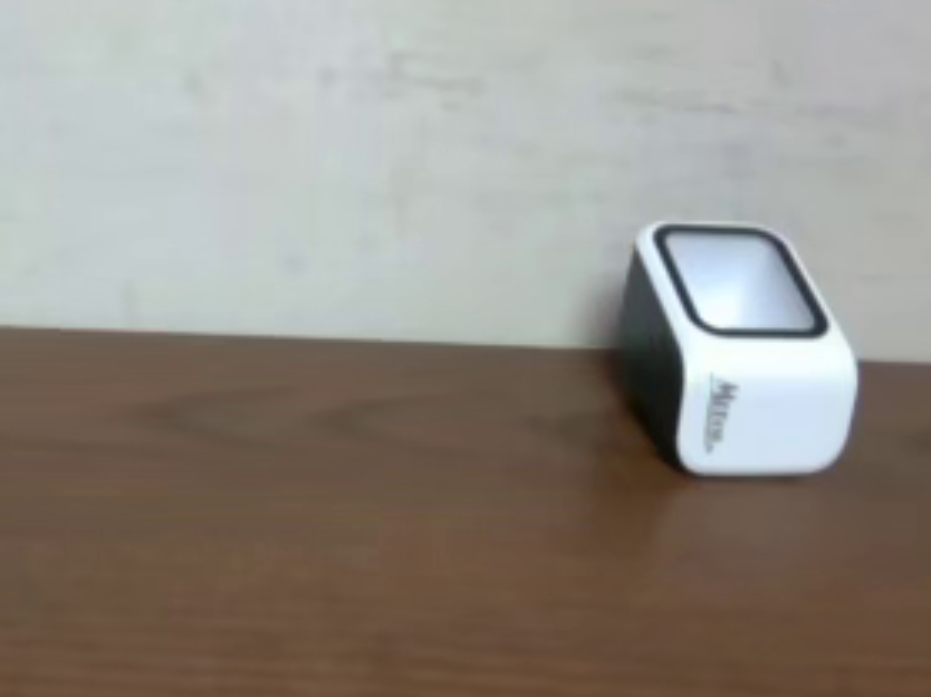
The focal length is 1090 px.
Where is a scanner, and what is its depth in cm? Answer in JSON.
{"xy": [738, 350], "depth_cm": 48.3}
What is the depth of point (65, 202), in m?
0.550
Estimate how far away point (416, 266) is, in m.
0.592
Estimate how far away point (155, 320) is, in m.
0.591
